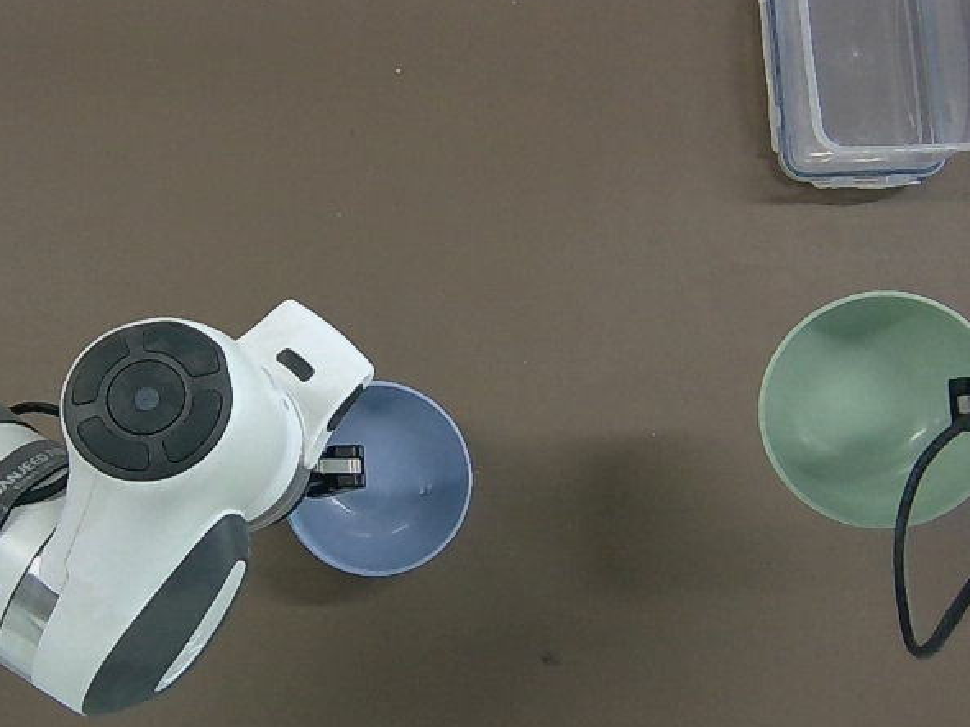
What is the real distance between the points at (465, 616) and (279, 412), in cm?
38.7
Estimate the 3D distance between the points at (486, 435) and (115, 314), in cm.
29.9
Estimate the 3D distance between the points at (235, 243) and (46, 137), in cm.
17.1
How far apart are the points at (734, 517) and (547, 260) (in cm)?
24.0
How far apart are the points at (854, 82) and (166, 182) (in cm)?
54.5
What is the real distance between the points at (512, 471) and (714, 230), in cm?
24.7
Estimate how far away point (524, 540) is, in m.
0.845
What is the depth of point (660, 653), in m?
0.838
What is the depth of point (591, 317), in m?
0.862
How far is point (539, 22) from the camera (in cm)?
88.8
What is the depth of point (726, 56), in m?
0.887
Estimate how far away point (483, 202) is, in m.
0.876
